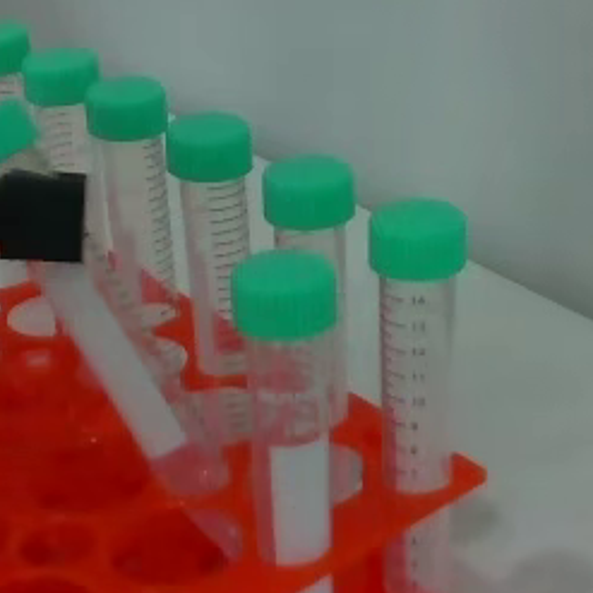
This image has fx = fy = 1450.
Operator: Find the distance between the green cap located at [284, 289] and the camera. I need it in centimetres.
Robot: The camera is 28.0 centimetres from the green cap located at [284, 289].
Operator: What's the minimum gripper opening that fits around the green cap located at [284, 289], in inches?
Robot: Somewhere near 0.8 inches.
